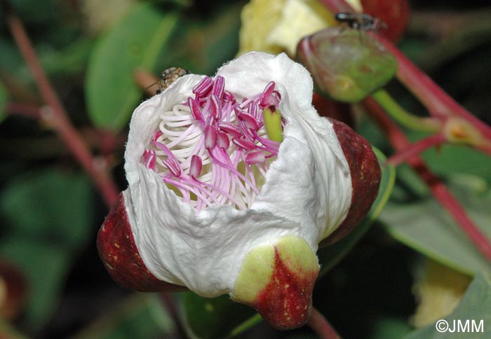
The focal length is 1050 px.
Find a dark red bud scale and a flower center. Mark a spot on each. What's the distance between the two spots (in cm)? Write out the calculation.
Dark red bud scale: pixel (360, 178), depth ≈ 10.9 cm
Flower center: pixel (214, 146), depth ≈ 10.6 cm
Gap in the image plane ≈ 1.5 cm
Depth gap = 10.9 − 10.6 = 0.3 cm
Total distance = √(gap in the image plane² + depth gap²) = √(1.5² + 0.3²) = 1.5 cm
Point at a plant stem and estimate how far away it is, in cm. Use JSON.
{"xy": [405, 114], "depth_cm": 13.7}
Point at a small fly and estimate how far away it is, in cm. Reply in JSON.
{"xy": [360, 21], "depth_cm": 12.7}
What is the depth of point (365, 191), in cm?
11.0
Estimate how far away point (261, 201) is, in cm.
10.0
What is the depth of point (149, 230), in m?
0.103
